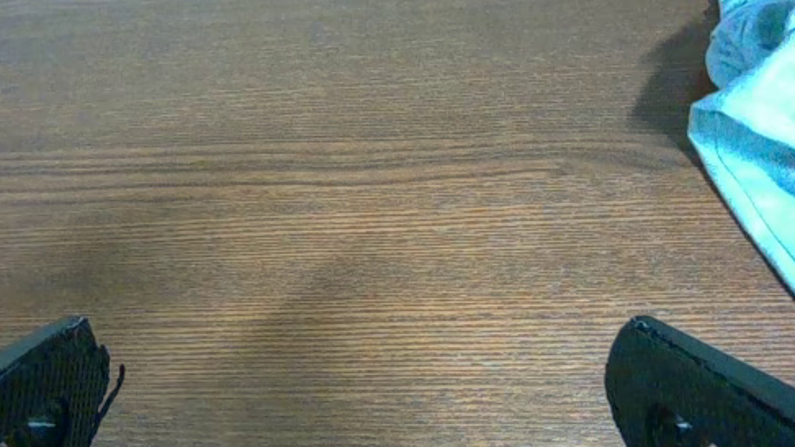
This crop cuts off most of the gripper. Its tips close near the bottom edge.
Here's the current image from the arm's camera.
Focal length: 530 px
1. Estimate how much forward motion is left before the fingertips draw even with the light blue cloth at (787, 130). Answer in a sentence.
The approach-axis offset between the TCP and the light blue cloth is 15.1 cm.
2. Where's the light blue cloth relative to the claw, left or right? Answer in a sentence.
In the photo, the light blue cloth is found to the right of the gripper.
